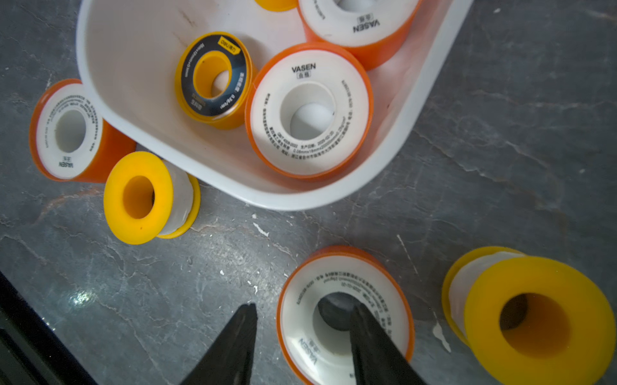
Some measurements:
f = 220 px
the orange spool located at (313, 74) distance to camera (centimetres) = 12
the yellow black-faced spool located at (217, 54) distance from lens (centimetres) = 14
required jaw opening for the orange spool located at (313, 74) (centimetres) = 7
